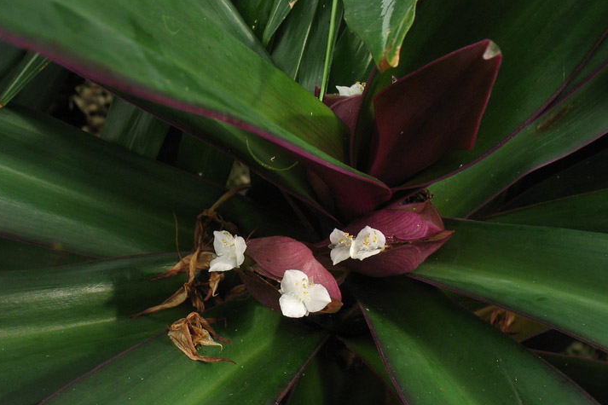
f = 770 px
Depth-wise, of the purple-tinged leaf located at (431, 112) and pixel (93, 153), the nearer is the purple-tinged leaf located at (431, 112).
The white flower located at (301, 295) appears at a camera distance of 9 inches.
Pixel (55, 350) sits 10 inches from the camera.
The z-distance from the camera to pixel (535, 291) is 9 inches.
